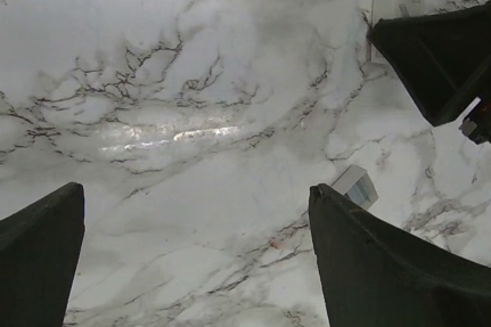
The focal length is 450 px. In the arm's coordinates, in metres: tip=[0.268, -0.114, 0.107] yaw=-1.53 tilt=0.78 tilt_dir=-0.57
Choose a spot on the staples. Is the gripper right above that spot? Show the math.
Staples: at (356, 188)
Going straight down, the gripper lands at: (114, 132)
Error right in the image ~ 0.174 m
Error up in the image ~ -0.065 m
Image right, in the arm's axes = (cos(yaw), sin(yaw)) = (cos(-1.53), sin(-1.53)) = (0.041, -0.999)
Image up, in the arm's axes = (-sin(yaw), cos(yaw)) = (0.999, 0.041)
Move = error right * image right + error up * image up = 0.174 * (0.041, -0.999) + (-0.065) * (0.999, 0.041) = (-0.058, -0.176) m
Target = tip + move = (0.268, -0.114) + (-0.058, -0.176) = (0.210, -0.290) m
Length of the move = sqrt((-0.058)**2 + (-0.176)**2) = 0.185 m
Lined up (within 0.02 m)? 0.185 >= 0.02, so no
